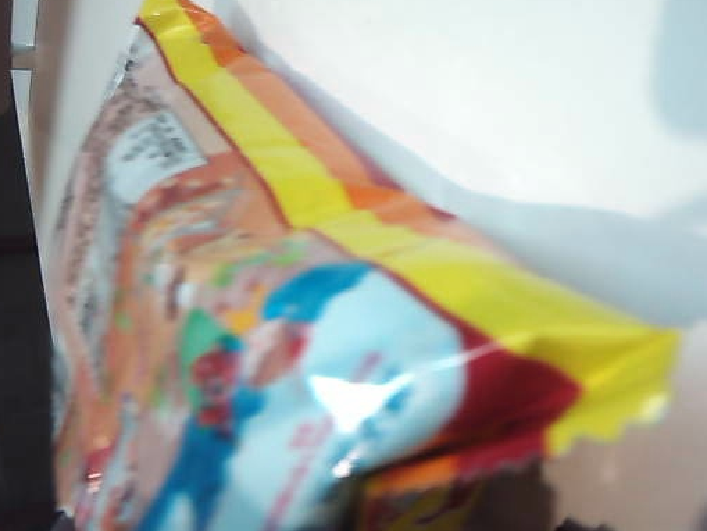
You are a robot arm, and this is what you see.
<question>Give the depth of the bag at <277, 374> relative to the camera. Roughly is fine.</question>
<answer>roughly 7 centimetres</answer>
<question>Which is nearer in depth, point <6, 325> or point <377, 288>?</question>
<answer>point <377, 288></answer>
<question>Give me the depth of point <9, 328>. Roughly is fine.</question>
<answer>roughly 269 centimetres</answer>
<question>Say the depth of point <272, 409>. Roughly is fine.</question>
<answer>roughly 7 centimetres</answer>
